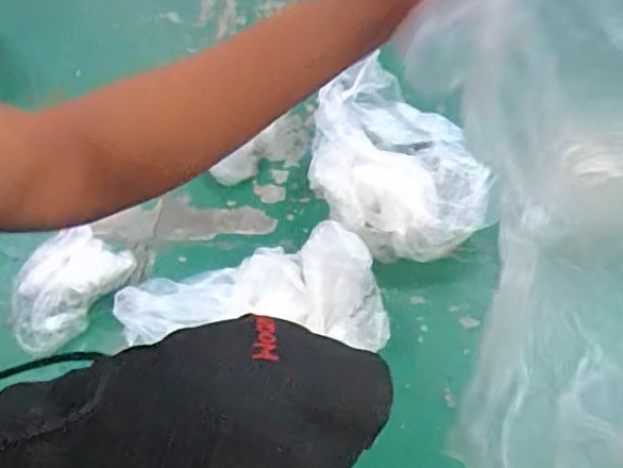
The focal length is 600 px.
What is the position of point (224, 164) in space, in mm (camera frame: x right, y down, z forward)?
(-158, -127, 1090)

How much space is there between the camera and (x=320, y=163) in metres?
0.955

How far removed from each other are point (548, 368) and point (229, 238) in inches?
23.61

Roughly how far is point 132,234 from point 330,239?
0.390 meters

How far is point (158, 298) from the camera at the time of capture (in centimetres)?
88.1

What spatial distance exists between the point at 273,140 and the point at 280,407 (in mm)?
817

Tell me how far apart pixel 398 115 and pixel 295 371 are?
795 mm

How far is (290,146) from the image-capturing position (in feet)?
3.726

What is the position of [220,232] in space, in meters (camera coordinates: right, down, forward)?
(-0.153, -0.003, 1.011)

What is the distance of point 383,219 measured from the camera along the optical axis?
91.9 centimetres

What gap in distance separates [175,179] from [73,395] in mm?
150

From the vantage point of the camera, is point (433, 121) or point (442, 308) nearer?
point (442, 308)

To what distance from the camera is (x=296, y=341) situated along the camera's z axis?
1.209 ft

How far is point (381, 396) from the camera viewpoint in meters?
0.355

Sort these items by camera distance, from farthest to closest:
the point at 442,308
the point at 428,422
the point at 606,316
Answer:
the point at 442,308, the point at 428,422, the point at 606,316

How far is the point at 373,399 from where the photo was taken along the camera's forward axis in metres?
0.355

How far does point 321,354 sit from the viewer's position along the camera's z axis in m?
0.366

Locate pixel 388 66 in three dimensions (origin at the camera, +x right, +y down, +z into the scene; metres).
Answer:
(0.135, -0.292, 1.040)

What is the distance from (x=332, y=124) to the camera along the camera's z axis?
0.962m

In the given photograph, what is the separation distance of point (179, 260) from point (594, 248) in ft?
2.102

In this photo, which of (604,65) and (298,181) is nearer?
(604,65)

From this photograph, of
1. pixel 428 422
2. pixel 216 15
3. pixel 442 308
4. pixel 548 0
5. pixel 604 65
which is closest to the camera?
pixel 548 0

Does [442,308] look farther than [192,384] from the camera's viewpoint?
Yes
